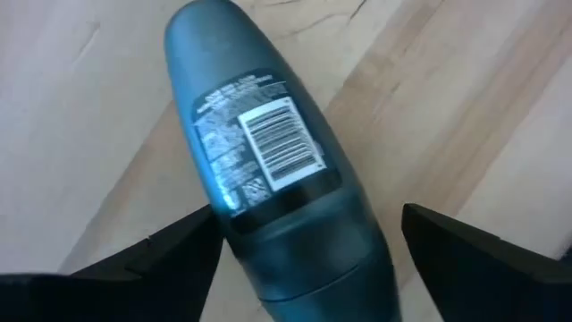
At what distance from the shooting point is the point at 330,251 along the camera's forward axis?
0.07 m

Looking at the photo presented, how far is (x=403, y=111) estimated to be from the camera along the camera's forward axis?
108 mm

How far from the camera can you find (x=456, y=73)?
0.11 meters

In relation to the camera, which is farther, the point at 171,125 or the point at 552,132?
the point at 552,132

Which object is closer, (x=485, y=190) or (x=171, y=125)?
(x=171, y=125)

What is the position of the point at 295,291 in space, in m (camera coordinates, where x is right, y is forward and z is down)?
(0.002, 0.069, 0.030)

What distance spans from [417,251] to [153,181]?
0.301 feet

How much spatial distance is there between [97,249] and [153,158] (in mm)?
38

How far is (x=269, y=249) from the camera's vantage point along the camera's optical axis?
68 millimetres

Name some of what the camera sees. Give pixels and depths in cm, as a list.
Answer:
- grey oval tube (264,171): 6.8 cm
- table (71,116): 8.9 cm

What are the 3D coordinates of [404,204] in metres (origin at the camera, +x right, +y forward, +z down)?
(0.044, 0.108, 0.015)

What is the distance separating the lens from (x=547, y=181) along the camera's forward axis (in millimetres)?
126

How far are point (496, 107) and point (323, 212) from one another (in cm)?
9.5

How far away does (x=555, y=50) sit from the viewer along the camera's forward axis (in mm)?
114

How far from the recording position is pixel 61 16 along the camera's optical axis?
3.28 inches

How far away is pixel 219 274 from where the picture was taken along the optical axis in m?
0.11

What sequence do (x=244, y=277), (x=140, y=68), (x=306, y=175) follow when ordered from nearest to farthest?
1. (x=306, y=175)
2. (x=140, y=68)
3. (x=244, y=277)

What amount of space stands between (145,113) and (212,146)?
37mm
